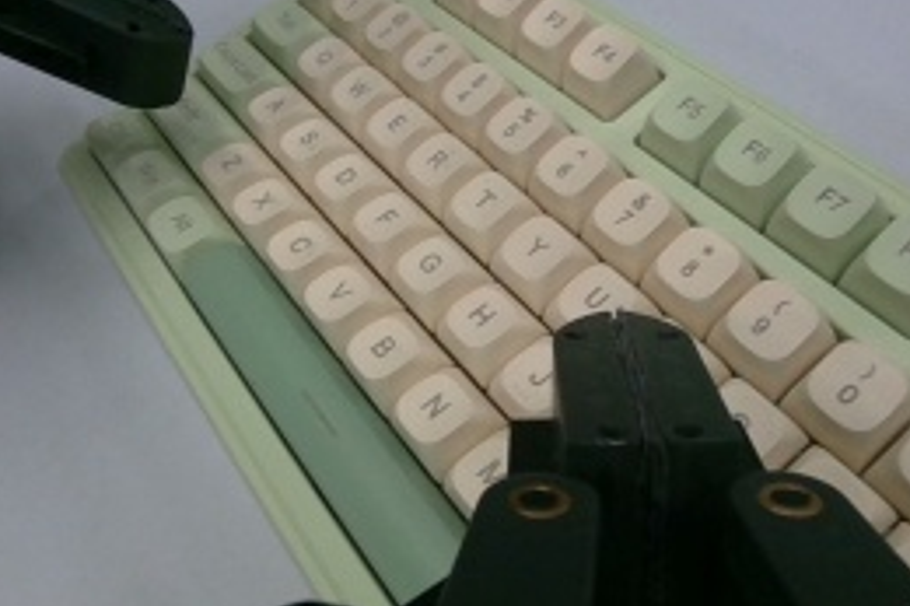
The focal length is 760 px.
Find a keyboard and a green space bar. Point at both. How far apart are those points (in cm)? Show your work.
Keyboard: at (449, 169), depth: about 18.0 cm
Green space bar: at (397, 516), depth: about 14.0 cm
Difference across the image: about 7.2 cm
Depth difference = 18.0 - 14.0 = 4.0 cm
Straight-line distance = sqrt(difference across the image^2 + depth difference^2) = sqrt(7.2^2 + 4.0^2) = 8.2 cm
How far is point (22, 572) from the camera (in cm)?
17.6
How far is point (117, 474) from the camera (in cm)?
18.6
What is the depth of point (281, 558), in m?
0.17
